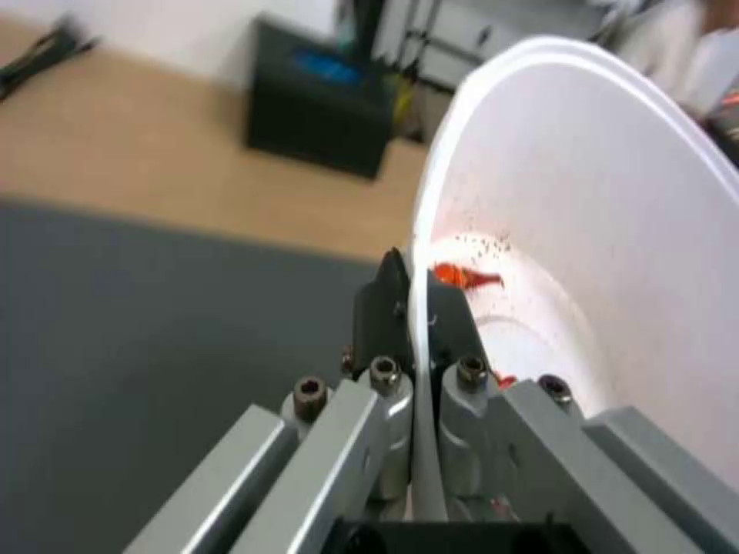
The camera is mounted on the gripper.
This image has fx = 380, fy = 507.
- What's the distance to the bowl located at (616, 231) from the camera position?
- 0.224 m
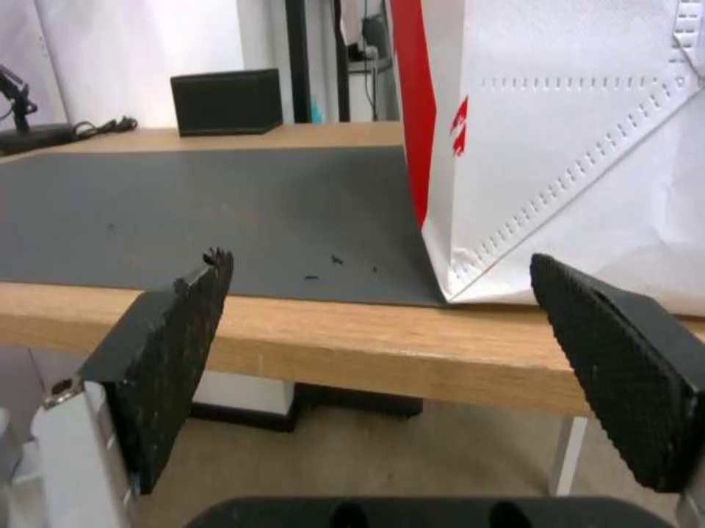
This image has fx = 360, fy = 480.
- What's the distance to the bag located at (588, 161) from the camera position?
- 0.202 m
